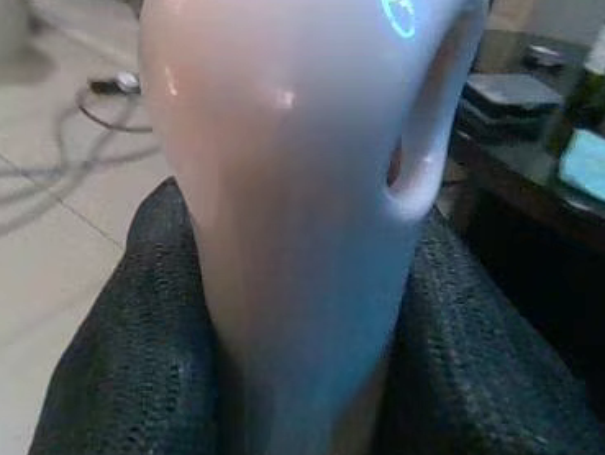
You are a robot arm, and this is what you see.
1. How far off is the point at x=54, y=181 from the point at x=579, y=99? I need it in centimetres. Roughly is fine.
95 cm
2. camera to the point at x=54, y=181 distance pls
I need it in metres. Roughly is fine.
1.24 m
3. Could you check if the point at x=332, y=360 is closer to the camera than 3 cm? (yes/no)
No
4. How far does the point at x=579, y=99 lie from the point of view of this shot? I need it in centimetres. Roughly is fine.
112 cm
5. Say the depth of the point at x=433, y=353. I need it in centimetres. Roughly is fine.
7 cm
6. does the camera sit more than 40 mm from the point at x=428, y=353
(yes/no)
Yes
